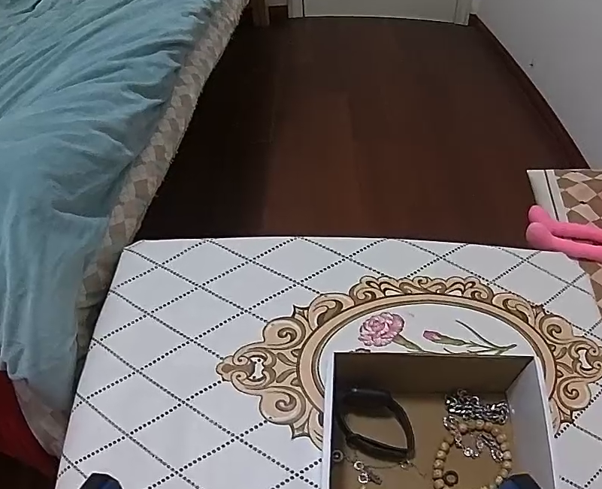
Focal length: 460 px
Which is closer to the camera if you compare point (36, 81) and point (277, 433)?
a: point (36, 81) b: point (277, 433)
b
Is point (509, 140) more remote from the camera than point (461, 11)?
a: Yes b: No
b
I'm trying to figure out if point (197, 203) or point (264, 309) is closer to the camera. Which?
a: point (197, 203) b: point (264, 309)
b
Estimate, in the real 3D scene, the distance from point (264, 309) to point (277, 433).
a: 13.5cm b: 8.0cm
a
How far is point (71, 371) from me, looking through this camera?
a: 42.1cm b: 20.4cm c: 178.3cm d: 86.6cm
a
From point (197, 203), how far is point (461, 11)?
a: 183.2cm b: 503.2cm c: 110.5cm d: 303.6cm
a
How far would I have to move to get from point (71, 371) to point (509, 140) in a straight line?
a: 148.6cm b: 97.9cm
a
